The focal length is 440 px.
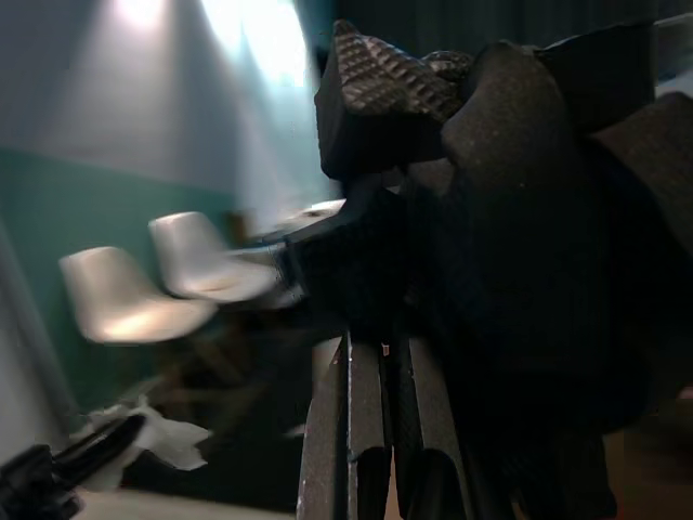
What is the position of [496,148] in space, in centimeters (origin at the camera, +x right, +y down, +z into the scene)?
(2.2, -1.5, 6.3)

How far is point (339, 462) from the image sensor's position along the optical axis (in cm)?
6.7

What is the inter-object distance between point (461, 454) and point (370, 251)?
0.123 feet

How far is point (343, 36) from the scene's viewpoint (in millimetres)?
81

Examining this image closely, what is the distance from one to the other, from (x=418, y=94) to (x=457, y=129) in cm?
1.2

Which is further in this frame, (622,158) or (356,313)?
(356,313)

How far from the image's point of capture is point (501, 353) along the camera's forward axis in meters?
0.075

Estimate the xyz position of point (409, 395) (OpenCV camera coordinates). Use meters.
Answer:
(0.010, 0.024, 0.073)

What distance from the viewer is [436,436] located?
67 mm

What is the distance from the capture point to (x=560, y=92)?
6.3 centimetres

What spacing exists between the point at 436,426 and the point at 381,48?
6.6 centimetres

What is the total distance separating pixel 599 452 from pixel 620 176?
48mm

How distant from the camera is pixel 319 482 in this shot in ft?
0.212

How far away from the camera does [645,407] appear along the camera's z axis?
0.070 meters

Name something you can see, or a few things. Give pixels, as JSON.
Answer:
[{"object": "black wad", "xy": [509, 206]}]

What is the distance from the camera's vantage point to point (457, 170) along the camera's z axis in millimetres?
65
